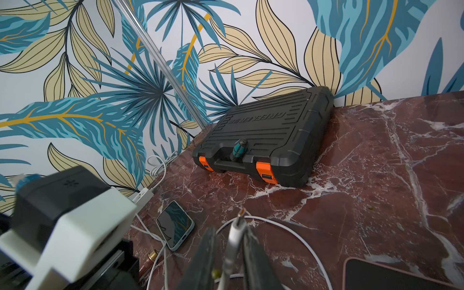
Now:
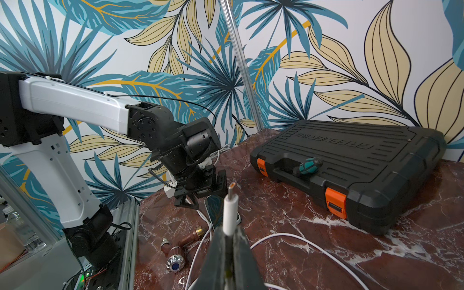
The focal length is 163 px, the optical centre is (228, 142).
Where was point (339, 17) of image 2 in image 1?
[231, 6]
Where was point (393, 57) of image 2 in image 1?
[280, 33]
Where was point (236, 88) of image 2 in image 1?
[166, 93]
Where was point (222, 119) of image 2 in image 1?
[160, 129]
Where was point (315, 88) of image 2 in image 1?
[234, 75]
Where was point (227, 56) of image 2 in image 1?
[145, 63]
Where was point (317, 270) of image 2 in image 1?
[263, 239]
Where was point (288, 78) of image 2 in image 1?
[210, 71]
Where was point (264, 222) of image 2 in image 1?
[216, 215]
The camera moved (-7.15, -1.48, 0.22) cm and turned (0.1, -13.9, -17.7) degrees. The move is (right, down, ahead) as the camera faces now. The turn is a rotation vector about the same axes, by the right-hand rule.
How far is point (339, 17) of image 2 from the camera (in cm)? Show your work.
In image 1: (231, 6)
Lens distortion: small, but non-square pixels can throw off triangulation
Estimated depth: about 44.4 cm
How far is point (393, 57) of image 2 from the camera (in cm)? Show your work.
In image 1: (280, 33)
Lens distortion: small, but non-square pixels can throw off triangulation
Estimated depth: about 38.7 cm
